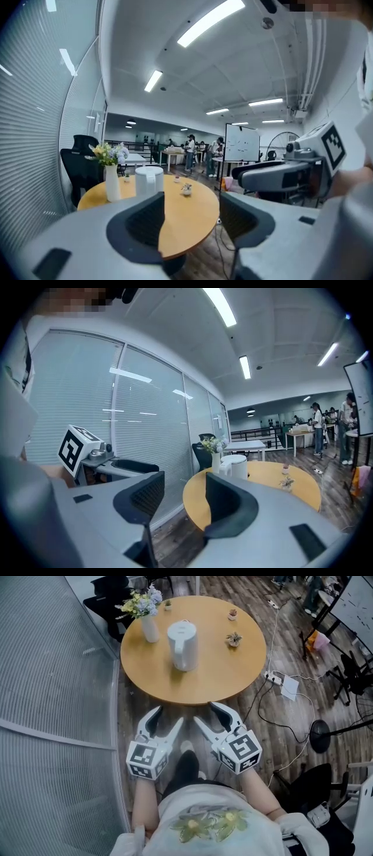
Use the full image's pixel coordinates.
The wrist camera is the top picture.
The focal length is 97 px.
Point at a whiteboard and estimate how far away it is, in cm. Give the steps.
Position in the image: (241, 144)
Edge pixels: (241, 161), (243, 127)
Size in the image = √((243 - 241)² + (161 - 127)²) = 34 px
Actual size ≈ 80.1 cm
Distance from the camera = focal length × actual size / size in the image = 97 × 80.1 / 34 = 228.5 cm
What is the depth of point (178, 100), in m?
4.400
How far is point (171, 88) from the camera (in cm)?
369.4
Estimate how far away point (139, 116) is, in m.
3.465
